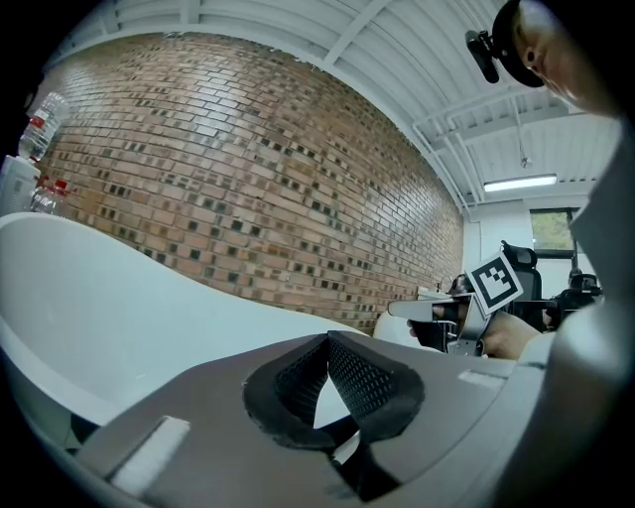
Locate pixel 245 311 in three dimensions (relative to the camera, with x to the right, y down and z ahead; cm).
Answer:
(-33.4, 25.4, 60.9)

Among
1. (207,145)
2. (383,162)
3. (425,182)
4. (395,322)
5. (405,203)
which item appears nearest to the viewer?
(207,145)

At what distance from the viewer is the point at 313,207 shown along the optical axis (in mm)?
805

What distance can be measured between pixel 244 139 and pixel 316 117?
51.7cm

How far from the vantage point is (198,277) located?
0.561 m

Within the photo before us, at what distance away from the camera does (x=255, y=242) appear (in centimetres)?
67.6

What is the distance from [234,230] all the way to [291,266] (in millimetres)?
326

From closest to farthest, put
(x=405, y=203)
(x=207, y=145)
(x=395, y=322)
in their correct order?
(x=207, y=145) → (x=395, y=322) → (x=405, y=203)

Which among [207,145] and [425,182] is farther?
[425,182]

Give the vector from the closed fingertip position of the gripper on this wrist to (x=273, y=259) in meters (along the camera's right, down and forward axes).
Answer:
(-0.237, -0.030, 0.607)

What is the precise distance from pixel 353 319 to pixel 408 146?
186.4 centimetres

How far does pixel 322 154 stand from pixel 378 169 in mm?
509

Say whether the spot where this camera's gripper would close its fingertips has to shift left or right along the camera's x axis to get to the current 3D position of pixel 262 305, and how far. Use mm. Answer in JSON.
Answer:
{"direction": "left", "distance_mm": 275}

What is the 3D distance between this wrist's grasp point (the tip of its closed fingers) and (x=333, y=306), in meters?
0.823

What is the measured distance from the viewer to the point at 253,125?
62.5 cm

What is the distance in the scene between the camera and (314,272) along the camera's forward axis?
2.690 ft

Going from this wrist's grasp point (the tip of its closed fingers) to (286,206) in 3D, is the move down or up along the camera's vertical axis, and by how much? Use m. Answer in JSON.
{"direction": "up", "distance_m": 0.300}

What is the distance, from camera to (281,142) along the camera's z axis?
0.704 m

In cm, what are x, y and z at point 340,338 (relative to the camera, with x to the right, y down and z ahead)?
(1.4, 5.7, 9.3)

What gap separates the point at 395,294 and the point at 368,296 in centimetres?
32.9

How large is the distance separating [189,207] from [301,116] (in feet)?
2.770

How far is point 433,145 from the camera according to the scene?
4.786ft

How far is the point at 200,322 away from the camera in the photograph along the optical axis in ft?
1.652

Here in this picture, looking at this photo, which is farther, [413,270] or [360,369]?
[413,270]

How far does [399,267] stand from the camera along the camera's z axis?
118.0 centimetres

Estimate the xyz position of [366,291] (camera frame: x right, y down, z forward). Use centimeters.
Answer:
(32.8, 25.7, 100.8)

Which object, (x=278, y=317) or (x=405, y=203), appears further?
(x=405, y=203)
